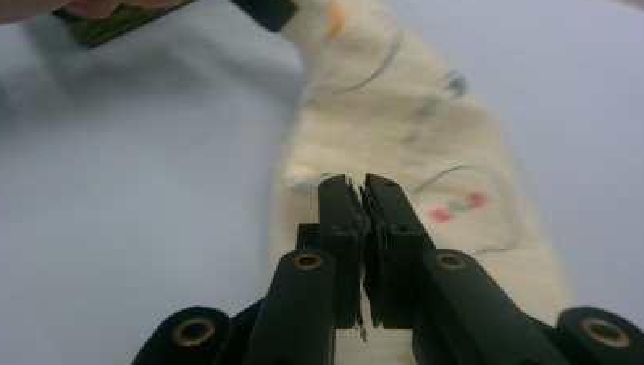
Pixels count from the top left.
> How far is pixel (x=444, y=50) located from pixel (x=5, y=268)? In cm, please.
32.9 cm.
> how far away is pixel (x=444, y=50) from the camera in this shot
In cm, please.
28.0 cm.
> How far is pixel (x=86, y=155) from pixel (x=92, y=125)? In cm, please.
2.8 cm.
